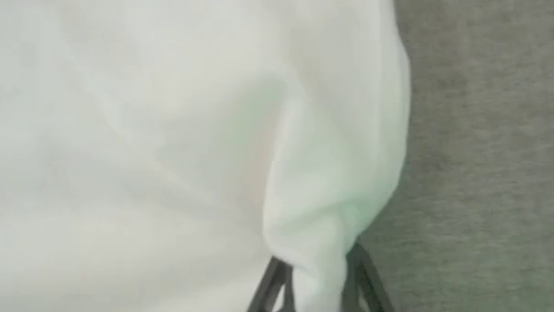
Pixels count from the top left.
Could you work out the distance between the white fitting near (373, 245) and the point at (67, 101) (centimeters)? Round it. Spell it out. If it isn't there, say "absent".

absent

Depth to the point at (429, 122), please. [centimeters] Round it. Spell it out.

Thirteen centimetres.

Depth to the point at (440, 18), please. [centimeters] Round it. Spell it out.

Fifteen centimetres.

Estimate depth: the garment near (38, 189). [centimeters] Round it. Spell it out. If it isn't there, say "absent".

Eighteen centimetres.

